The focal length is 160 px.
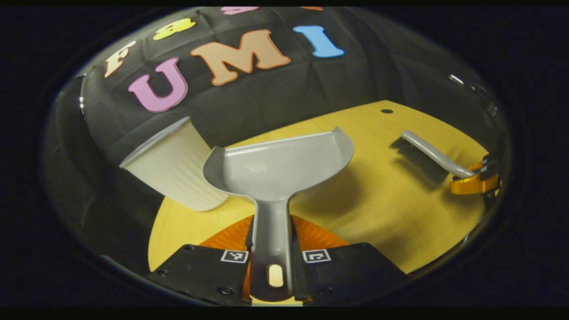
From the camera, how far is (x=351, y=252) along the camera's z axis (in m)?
0.07

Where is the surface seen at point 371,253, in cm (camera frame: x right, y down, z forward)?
(4.9, 5.8, 6.0)

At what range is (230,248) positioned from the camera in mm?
79

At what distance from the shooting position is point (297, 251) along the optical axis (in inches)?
3.01

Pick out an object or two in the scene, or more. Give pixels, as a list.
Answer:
- yellow desktop [392, 210]
- cup [174, 164]

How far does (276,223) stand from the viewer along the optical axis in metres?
0.12

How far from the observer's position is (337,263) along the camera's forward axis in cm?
5.8

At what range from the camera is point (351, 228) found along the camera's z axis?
238 millimetres

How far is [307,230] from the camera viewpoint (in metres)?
0.11

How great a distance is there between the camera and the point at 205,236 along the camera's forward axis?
29.3 cm

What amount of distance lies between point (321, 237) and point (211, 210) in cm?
36.9

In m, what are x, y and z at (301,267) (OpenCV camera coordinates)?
(0.010, 0.059, 0.058)
